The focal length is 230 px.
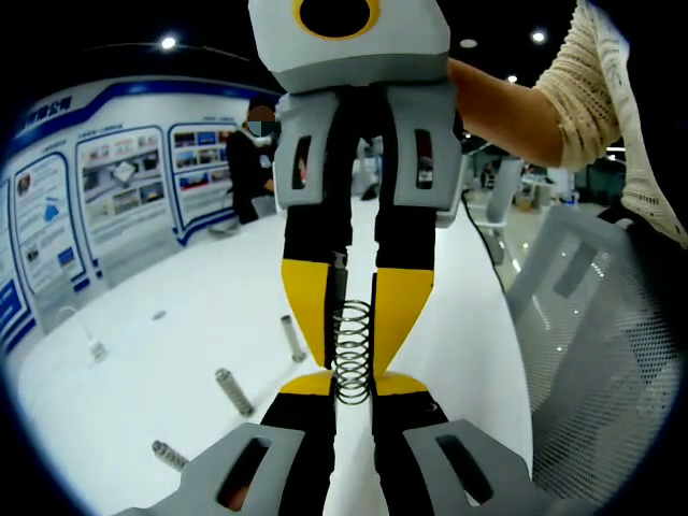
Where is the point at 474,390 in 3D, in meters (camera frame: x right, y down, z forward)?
(0.116, 0.116, 0.161)

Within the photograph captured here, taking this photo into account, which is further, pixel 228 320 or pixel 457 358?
pixel 228 320

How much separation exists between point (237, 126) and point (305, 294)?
3001 millimetres

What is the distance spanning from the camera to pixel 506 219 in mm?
863

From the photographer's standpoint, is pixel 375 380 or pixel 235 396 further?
pixel 235 396

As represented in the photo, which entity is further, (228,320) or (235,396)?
(228,320)

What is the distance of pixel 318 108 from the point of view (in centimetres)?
8.5

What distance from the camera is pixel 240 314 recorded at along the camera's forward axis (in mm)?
336

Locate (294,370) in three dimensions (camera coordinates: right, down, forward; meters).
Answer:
(-0.057, 0.114, 0.221)

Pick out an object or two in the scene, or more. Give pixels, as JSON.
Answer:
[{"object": "spring", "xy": [350, 334]}]

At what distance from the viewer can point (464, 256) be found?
43.8cm

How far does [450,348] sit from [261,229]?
98.0 centimetres

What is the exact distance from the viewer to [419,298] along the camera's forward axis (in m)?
0.074

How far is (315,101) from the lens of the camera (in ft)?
0.278

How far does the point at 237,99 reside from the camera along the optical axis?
2074mm

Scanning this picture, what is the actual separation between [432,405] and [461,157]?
0.308 feet

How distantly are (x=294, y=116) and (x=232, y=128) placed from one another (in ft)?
9.501

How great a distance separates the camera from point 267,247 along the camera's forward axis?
693 mm
